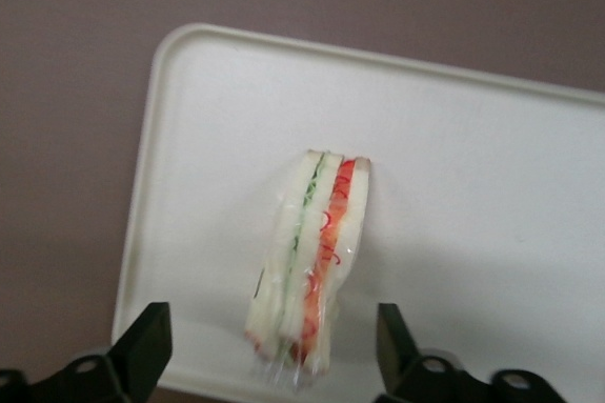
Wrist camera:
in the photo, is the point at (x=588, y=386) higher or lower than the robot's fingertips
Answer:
lower
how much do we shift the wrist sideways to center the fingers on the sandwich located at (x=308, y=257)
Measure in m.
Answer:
0.014 meters to the right
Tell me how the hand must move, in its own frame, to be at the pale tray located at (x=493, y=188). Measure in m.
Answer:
0.145 meters to the right, 0.027 meters up, 0.129 meters forward
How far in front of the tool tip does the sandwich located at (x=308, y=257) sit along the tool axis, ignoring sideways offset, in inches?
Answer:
~2.7 inches
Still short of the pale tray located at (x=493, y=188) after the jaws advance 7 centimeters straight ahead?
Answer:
yes
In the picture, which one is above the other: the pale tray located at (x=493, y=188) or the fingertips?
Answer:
the pale tray located at (x=493, y=188)
